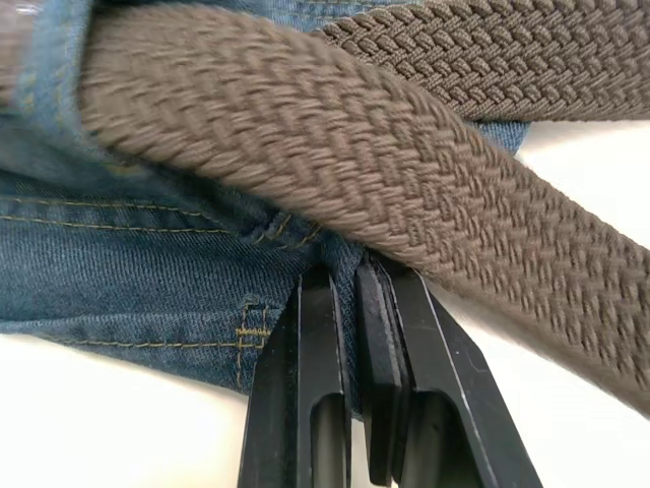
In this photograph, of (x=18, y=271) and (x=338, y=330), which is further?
(x=18, y=271)

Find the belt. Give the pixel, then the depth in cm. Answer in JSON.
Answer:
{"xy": [336, 132], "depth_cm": 6.4}

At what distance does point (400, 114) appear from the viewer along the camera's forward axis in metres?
0.066

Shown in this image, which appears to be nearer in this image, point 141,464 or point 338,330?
point 338,330

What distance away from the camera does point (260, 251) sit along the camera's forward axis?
94mm

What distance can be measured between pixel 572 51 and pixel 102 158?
95mm

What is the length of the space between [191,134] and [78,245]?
0.199 feet

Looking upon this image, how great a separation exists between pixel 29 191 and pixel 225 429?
3.10 inches

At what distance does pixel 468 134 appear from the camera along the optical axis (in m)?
0.073

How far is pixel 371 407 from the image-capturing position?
0.061 metres

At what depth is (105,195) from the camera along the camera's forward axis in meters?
0.099

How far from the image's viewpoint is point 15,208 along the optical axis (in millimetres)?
103

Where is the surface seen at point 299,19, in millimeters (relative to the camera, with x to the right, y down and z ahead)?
(-5, -49, 89)

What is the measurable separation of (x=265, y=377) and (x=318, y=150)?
36 mm

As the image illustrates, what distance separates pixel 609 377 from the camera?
0.083 meters

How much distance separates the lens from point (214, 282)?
0.319 feet

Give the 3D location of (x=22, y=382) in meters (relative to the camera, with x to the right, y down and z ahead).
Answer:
(-0.077, 0.037, 0.102)
